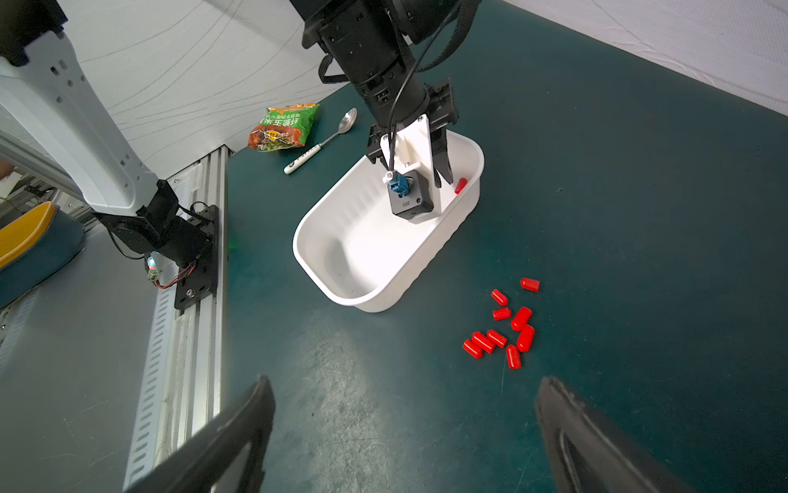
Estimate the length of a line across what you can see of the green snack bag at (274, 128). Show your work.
Physical span ≈ 12.6 cm
Endpoints: (251, 131), (312, 124)
Span in the image = √((312 - 251)² + (131 - 124)²) = 61 px
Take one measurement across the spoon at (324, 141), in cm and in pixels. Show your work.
Physical span ≈ 18.5 cm
Endpoints: (288, 174), (356, 113)
Span in the image = √((356 - 288)² + (174 - 113)²) = 91 px
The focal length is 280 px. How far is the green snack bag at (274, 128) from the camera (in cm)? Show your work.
Depth = focal length × physical span / span in the image = 280 × 12.6 / 61 = 57.8 cm
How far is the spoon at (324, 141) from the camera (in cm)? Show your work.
Depth = focal length × physical span / span in the image = 280 × 18.5 / 91 = 56.9 cm
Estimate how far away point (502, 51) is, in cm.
57.4
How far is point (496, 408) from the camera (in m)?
0.26
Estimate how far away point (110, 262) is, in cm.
58.3
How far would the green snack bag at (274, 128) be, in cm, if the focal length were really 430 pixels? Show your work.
Depth = focal length × physical span / span in the image = 430 × 12.6 / 61 = 88.8 cm
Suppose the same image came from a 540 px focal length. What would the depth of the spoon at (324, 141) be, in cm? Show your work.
Depth = focal length × physical span / span in the image = 540 × 18.5 / 91 = 109.8 cm
